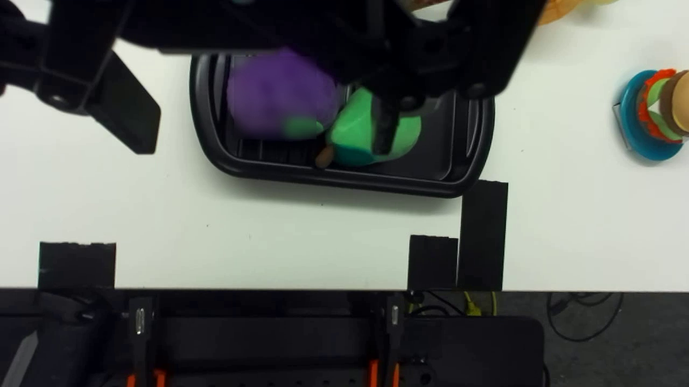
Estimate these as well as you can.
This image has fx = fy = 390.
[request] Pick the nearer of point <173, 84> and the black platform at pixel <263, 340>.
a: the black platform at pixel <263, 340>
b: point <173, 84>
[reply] b: point <173, 84>
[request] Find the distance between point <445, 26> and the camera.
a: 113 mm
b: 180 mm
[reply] a: 113 mm
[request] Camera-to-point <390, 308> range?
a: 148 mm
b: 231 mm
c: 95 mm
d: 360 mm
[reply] d: 360 mm
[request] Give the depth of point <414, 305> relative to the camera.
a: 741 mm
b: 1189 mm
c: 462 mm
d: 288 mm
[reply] c: 462 mm
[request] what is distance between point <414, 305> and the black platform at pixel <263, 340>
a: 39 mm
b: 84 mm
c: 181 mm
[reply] c: 181 mm
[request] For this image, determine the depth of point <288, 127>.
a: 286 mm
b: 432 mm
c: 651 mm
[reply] a: 286 mm
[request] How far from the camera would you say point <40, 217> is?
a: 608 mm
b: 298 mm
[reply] b: 298 mm
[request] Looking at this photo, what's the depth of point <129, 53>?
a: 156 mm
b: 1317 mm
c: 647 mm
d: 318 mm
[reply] d: 318 mm
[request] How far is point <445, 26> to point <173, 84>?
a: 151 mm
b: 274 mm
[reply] b: 274 mm
